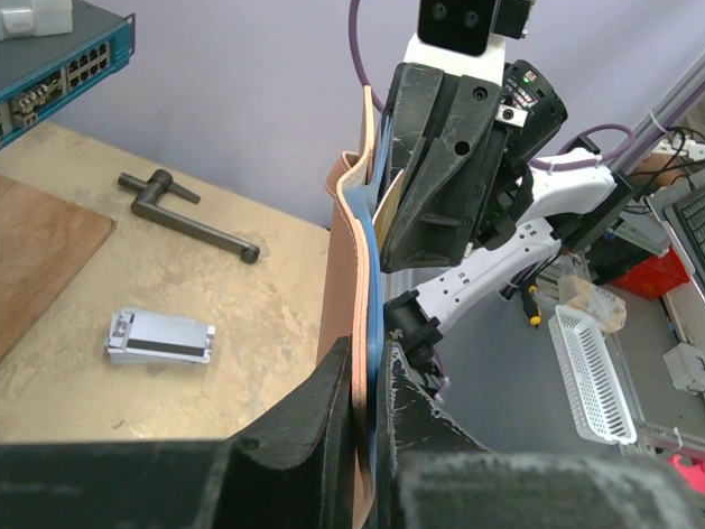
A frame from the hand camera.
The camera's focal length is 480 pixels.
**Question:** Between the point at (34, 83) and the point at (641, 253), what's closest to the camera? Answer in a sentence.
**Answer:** Of the point at (34, 83) and the point at (641, 253), the one in front from the camera's view is the point at (34, 83).

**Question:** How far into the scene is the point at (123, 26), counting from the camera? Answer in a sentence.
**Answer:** The picture puts the point at (123, 26) at a depth of 46.9 centimetres.

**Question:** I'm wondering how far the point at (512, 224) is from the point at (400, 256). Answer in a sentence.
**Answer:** The point at (400, 256) and the point at (512, 224) sit about 20.1 centimetres from each other.

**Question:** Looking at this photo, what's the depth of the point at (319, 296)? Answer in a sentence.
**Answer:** From where the picture was taken, the point at (319, 296) is about 78.1 centimetres away.

